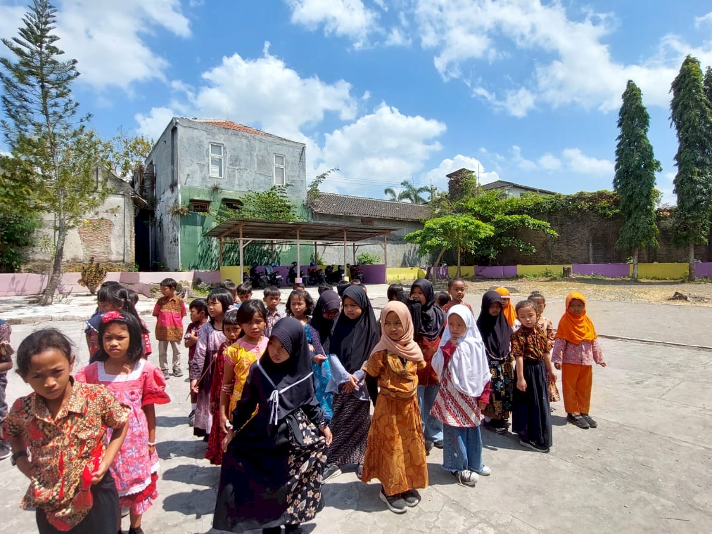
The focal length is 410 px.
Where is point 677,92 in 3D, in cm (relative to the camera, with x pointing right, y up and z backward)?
(1561, 848, -1986)

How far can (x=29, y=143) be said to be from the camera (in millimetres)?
12912

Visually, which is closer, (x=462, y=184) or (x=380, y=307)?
(x=380, y=307)

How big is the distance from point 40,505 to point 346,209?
2381 centimetres

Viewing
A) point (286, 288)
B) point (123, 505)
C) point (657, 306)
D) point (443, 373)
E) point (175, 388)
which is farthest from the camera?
point (286, 288)

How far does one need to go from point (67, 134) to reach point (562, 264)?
25.8m

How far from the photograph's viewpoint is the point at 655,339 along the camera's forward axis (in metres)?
7.33

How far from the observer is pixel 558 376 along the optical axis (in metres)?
5.78

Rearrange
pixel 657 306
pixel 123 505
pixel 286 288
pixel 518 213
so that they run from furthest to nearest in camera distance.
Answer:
pixel 518 213 > pixel 286 288 > pixel 657 306 > pixel 123 505

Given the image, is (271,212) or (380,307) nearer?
(380,307)

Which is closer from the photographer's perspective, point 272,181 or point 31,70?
point 31,70

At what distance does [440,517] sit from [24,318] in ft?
37.8

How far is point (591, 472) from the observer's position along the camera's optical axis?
118 inches

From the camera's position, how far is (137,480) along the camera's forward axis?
2100 mm

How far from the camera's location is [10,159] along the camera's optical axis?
12892 millimetres

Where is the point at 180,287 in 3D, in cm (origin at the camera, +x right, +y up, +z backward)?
(-584, -68, -1373)

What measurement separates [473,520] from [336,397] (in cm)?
121

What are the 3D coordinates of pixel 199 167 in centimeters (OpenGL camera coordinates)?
(-751, 477, -1978)

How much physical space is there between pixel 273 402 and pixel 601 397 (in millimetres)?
4062

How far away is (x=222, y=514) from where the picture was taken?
2105 millimetres

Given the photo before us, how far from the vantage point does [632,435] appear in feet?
11.7

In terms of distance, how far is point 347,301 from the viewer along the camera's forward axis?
3.02 m

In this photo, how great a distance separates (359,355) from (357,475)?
90 cm
